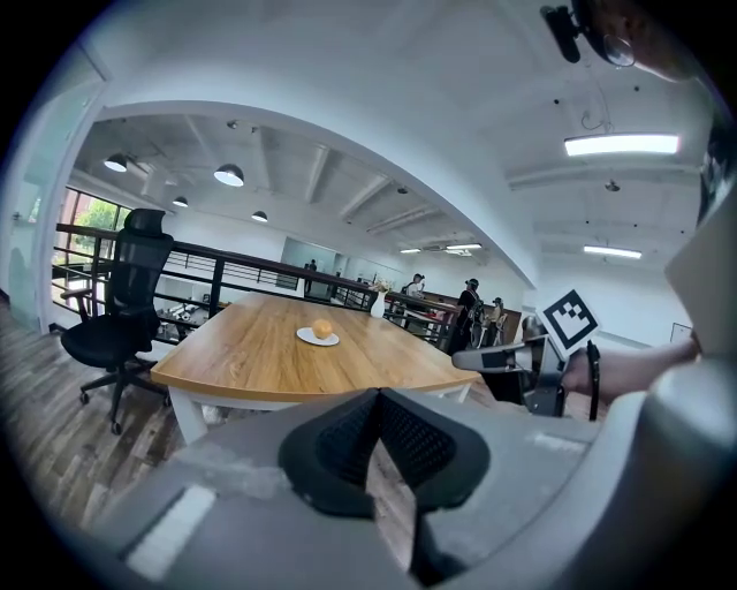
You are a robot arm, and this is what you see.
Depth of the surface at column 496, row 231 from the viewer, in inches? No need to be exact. About 88 inches.
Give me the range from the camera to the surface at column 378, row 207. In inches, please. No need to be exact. Approximately 196 inches.
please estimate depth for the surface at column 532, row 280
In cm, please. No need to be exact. It's about 320 centimetres away.
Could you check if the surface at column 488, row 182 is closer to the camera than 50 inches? No
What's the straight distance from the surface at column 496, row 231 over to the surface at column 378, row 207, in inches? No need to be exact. Close to 144 inches.
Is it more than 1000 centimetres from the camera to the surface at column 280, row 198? No
